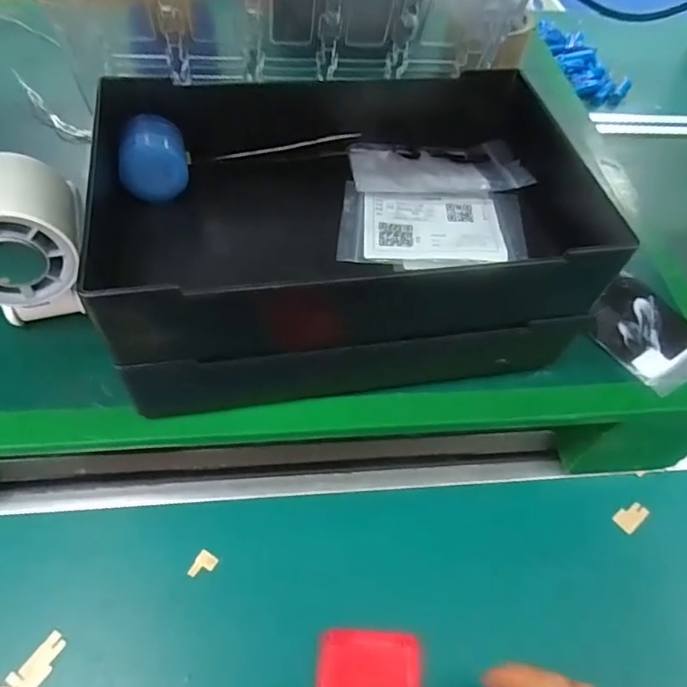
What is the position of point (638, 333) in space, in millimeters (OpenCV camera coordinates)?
(200, -6, 374)

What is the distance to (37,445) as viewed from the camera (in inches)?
12.10

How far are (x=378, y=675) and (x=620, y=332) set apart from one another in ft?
0.885

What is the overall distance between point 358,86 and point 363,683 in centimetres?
39.2

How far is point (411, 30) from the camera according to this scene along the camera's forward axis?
0.325 m

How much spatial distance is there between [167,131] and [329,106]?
0.120m

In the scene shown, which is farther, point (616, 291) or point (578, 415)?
point (616, 291)

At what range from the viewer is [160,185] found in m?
0.310

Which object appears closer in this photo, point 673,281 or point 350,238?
point 350,238

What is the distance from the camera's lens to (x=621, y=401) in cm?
34.2

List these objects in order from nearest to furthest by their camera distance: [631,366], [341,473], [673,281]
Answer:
1. [631,366]
2. [341,473]
3. [673,281]

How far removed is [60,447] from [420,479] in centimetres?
24.0

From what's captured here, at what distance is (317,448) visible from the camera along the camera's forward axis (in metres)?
0.420

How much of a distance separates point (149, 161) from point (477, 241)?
0.189 metres

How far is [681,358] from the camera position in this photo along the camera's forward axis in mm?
364

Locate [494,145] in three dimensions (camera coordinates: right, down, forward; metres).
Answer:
(0.102, -0.134, 0.373)

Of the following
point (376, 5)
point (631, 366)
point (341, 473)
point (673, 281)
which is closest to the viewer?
point (376, 5)

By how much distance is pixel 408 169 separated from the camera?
34.7cm

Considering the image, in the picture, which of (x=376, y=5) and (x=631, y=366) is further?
(x=631, y=366)

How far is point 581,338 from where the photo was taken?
1.200 feet

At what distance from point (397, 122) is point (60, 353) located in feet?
0.882

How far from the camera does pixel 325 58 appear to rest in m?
0.333

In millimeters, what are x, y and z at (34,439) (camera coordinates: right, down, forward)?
(-172, 53, 306)
